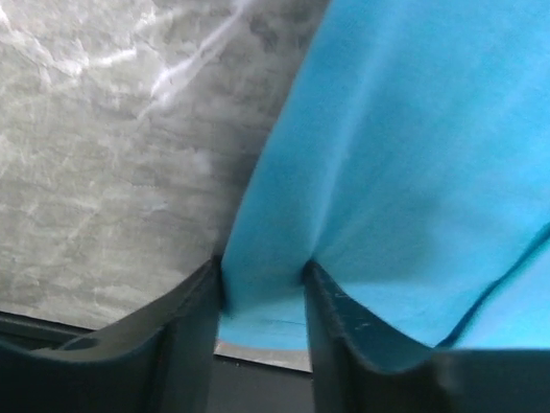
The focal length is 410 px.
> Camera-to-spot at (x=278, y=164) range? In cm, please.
11.6
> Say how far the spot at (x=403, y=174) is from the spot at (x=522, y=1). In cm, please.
5.0
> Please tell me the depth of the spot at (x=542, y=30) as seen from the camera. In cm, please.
9.4
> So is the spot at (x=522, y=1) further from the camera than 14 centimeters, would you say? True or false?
False.
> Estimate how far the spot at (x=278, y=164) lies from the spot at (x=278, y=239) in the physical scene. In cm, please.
2.9
